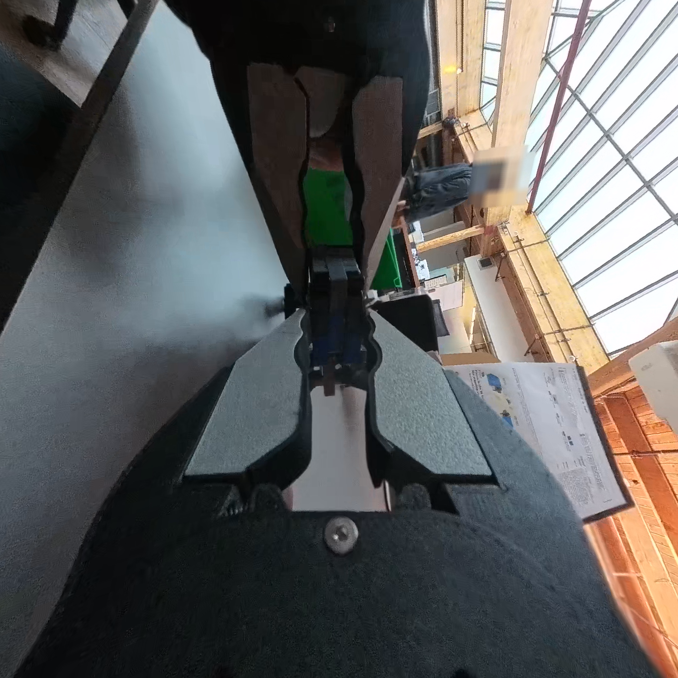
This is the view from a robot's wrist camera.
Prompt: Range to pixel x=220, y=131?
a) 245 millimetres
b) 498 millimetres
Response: a

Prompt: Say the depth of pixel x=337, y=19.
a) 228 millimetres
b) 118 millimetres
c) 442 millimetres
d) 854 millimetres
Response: b

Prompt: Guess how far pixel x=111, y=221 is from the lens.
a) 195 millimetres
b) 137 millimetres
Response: b

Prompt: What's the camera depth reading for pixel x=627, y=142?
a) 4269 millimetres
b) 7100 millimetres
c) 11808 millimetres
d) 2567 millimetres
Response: a

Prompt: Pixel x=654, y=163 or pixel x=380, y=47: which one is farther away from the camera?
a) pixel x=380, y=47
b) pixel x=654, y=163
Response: b

